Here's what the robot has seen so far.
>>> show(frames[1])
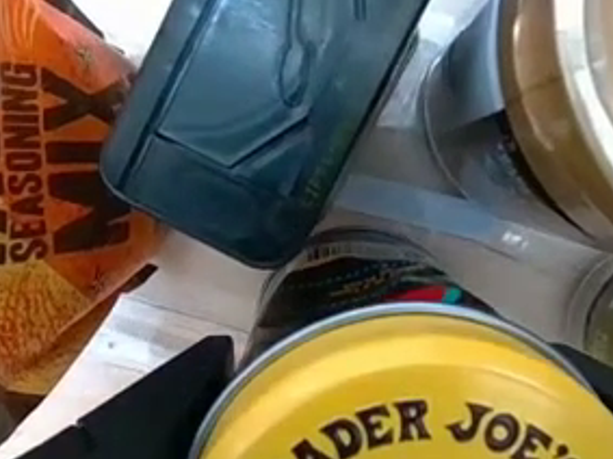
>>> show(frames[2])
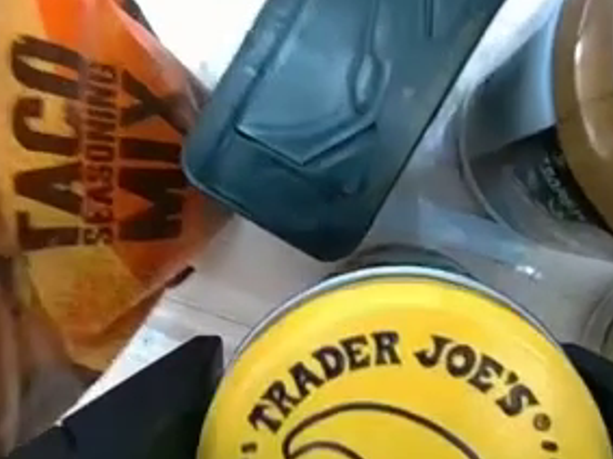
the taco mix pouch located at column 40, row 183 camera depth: 4.3 inches
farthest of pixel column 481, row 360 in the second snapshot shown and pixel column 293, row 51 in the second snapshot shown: Pixel column 293, row 51 in the second snapshot shown
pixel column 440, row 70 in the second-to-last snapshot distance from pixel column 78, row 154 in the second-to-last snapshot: 3.0 inches
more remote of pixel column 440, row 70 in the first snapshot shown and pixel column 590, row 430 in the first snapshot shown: Pixel column 440, row 70 in the first snapshot shown
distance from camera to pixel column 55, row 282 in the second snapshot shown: 4.5 inches
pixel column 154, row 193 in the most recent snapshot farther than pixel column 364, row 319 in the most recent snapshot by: 2.7 inches
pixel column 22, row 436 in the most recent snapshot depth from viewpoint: 3.4 inches
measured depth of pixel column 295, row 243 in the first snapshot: 3.8 inches
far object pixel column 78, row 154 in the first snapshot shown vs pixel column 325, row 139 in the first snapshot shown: Pixel column 78, row 154 in the first snapshot shown
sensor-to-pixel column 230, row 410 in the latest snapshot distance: 3.0 inches
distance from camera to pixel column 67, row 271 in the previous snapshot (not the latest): 4.9 inches
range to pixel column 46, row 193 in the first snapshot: 4.8 inches
